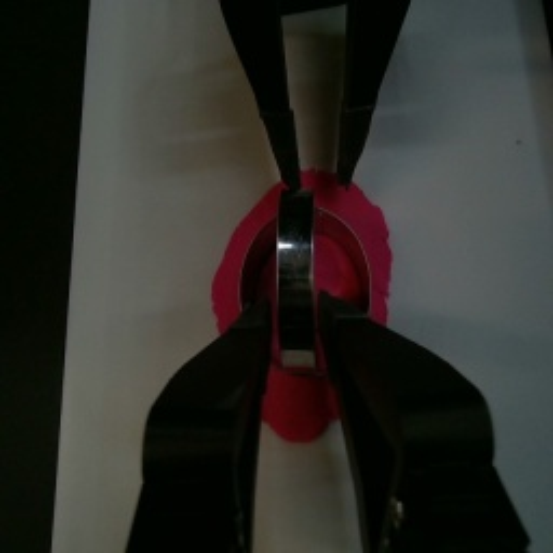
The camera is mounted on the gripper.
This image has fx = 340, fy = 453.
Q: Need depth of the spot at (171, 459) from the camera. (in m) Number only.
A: 0.070
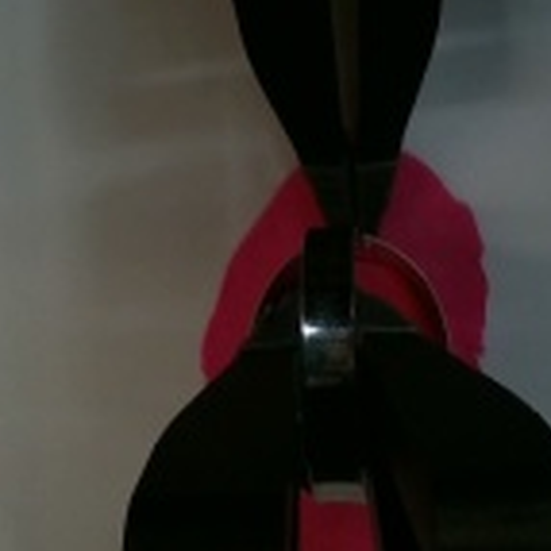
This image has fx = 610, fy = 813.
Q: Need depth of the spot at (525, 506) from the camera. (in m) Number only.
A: 0.071
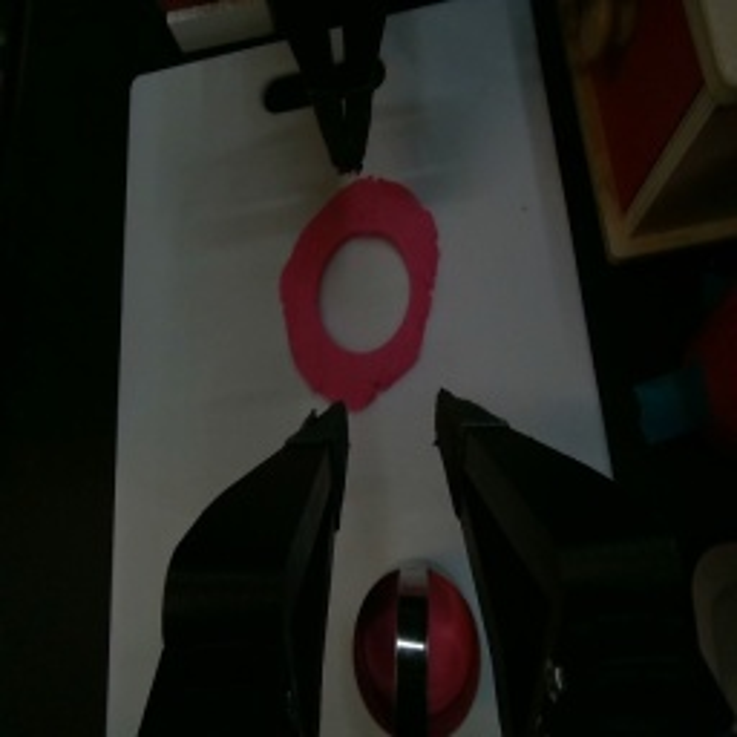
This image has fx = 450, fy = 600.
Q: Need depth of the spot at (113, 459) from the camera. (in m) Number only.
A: 0.258
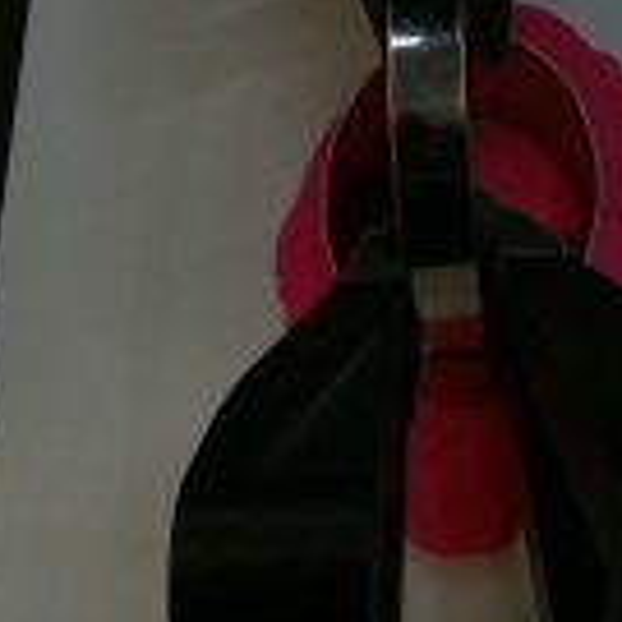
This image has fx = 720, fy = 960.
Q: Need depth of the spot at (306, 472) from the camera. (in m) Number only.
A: 0.078
